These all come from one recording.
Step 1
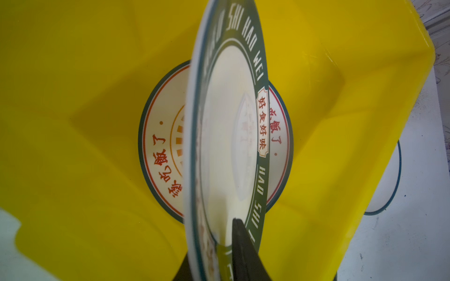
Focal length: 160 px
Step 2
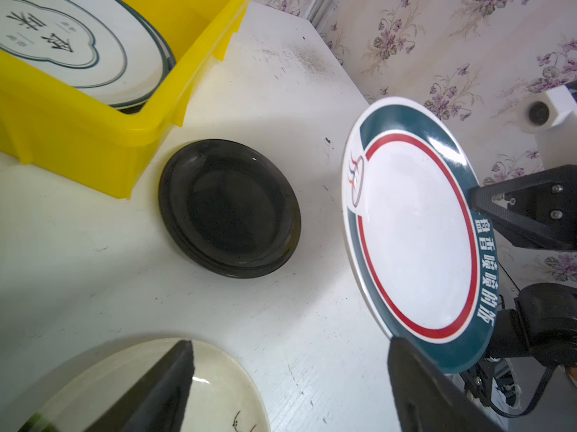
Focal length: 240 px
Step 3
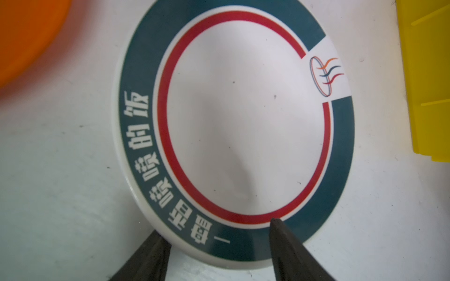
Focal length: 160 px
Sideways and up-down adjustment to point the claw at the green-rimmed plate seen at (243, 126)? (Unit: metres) 0.016 to the right and 0.044 up
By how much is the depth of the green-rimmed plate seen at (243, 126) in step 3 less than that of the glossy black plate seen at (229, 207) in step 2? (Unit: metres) 0.146
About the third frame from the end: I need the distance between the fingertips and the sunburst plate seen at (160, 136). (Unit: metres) 0.100
